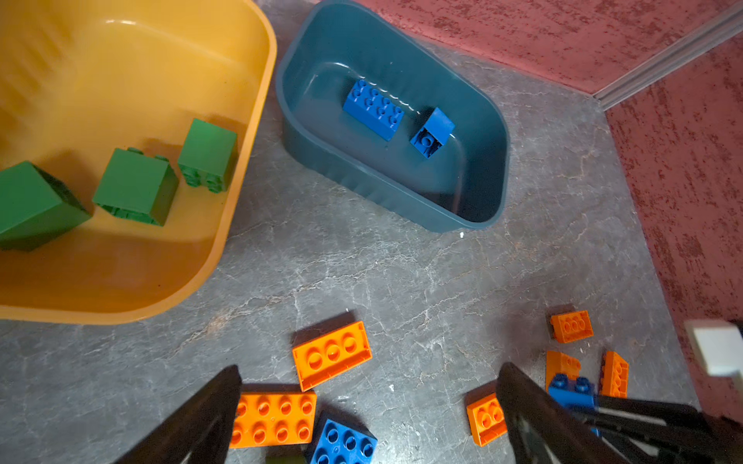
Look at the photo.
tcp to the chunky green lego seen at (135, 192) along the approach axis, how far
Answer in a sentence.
Moving straight along its axis, the tool tip reaches the level of the chunky green lego seen at (135, 192) after 4.3 inches.
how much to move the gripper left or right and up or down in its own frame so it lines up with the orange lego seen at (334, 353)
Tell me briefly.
Move 1.1 inches left and 4.1 inches down.
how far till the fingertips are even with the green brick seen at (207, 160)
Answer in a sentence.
The forward offset of the green brick seen at (207, 160) from the gripper's fingertips along the gripper's axis is 5.6 inches.
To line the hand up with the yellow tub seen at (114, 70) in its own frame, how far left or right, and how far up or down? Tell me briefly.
Move the gripper 8.3 inches left and 4.0 inches up.
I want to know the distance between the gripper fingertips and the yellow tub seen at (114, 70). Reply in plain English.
Distance from the fingertips to the yellow tub seen at (114, 70): 11.9 inches.
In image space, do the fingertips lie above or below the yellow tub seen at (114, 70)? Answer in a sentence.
The fingertips appear below the yellow tub seen at (114, 70) in the frame.
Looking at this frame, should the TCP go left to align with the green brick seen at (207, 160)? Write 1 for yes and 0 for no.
1
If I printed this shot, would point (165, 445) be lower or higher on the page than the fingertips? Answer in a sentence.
In the shot, point (165, 445) appears lower than the fingertips.
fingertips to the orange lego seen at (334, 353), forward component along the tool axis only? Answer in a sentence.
Moving straight along its axis, the tool tip reaches the level of the orange lego seen at (334, 353) after 3.9 inches.
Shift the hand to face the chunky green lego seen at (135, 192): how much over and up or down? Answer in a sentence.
Relative to where the gripper currently aims, the chunky green lego seen at (135, 192) lies 6.1 inches left and 1.2 inches up.
